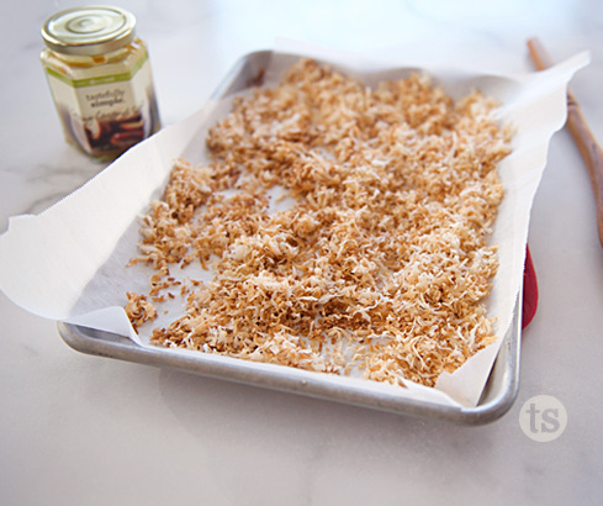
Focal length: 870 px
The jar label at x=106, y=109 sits 0.607 m from the camera.
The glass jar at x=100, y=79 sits 0.591 m from the camera.
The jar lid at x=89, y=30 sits 0.584 m from the camera.
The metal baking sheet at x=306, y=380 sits 0.459 m from the camera.
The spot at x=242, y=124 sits 0.661 m from the camera.
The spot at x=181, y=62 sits 0.781 m from the camera.
